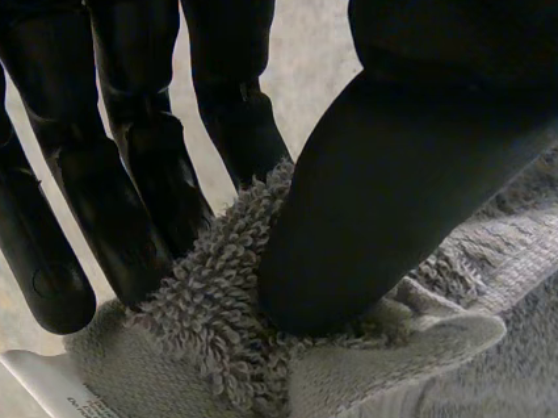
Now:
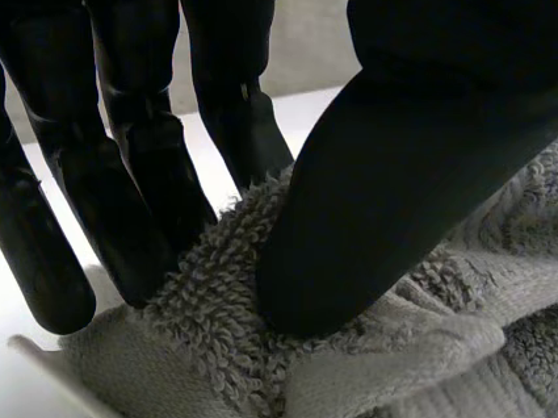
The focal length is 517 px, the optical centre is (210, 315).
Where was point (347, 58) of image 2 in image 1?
hidden
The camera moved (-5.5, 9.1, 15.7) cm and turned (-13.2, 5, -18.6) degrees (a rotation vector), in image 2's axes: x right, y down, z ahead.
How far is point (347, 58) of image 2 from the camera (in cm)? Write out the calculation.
Match in image 1: hidden, so can't triangulate
Estimated depth ≈ 65.4 cm
